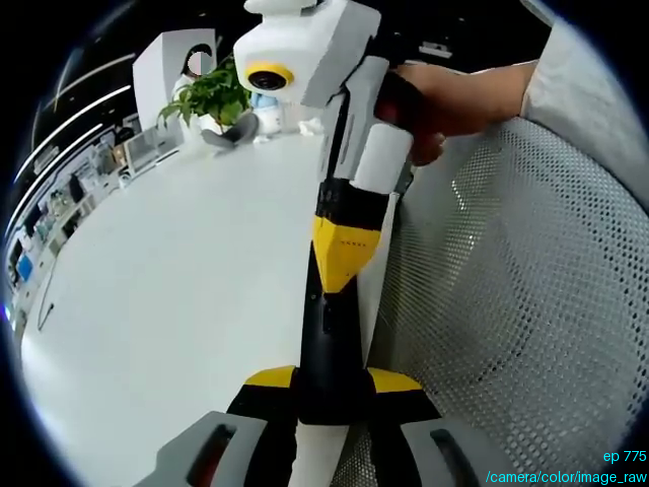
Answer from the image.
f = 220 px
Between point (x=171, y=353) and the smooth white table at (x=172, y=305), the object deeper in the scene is the smooth white table at (x=172, y=305).
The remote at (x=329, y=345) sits 0.116 m from the camera.
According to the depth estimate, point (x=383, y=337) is 0.153 m from the camera.
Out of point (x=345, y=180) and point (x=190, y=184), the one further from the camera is point (x=190, y=184).
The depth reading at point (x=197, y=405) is 0.100 m.
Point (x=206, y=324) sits 0.146 m from the camera.
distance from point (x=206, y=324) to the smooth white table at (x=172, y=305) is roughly 0.051 m
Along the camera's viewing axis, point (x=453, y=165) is 0.163 m out.
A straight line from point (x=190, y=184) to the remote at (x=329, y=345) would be 0.436 m long.
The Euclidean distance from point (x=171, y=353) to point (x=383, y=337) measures 0.173 m.
